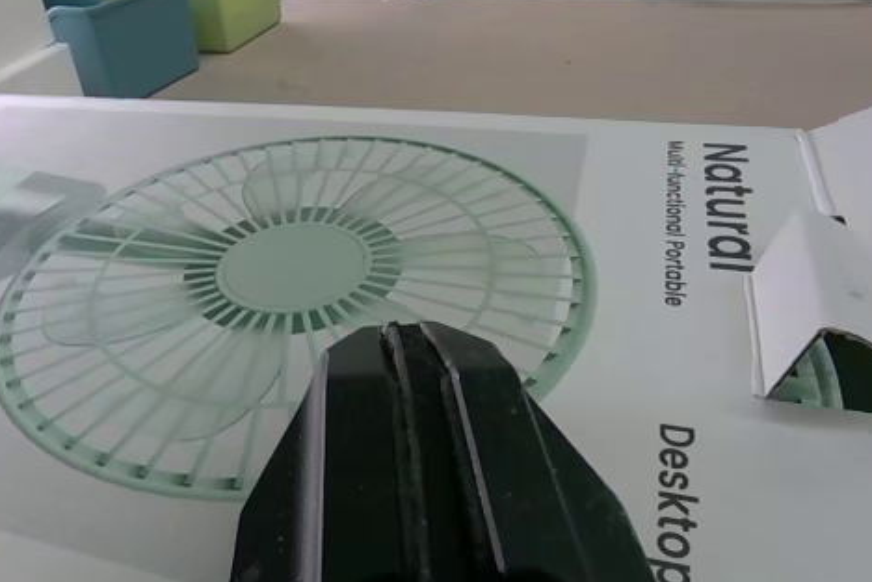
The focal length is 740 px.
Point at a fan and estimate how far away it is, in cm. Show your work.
Pixel: (162, 333)
Endpoints: (4, 404), (558, 211)
Apparent size = √((558 - 4)² + (404 - 211)²) = 587 px
Actual size ≈ 10.7 cm
Distance from the camera = focal length × actual size / apparent size = 740 × 10.7 / 587 = 13.5 cm
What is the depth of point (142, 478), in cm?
10.1
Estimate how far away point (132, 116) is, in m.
0.21
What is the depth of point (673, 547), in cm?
8.6
